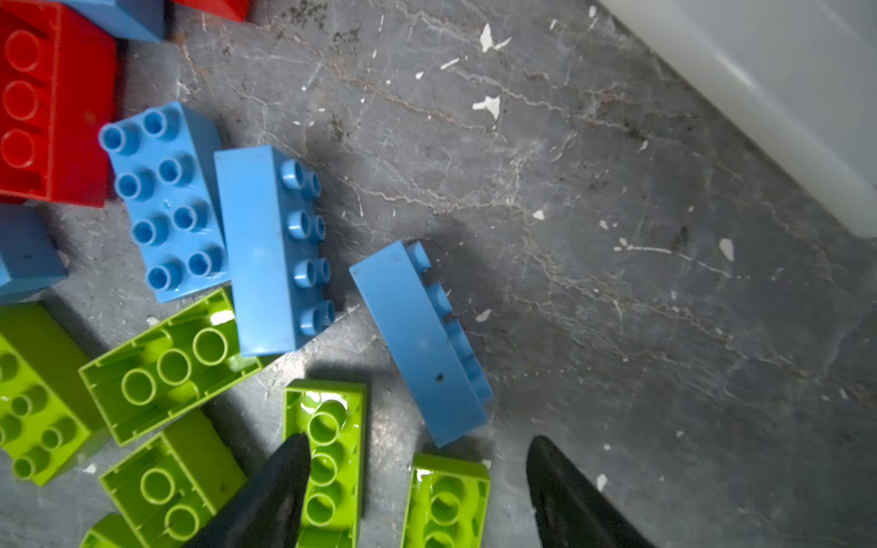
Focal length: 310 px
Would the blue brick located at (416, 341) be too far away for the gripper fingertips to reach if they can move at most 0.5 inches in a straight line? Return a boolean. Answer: True
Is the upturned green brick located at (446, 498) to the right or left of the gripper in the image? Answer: right
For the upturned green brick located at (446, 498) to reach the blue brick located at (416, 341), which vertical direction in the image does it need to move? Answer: up
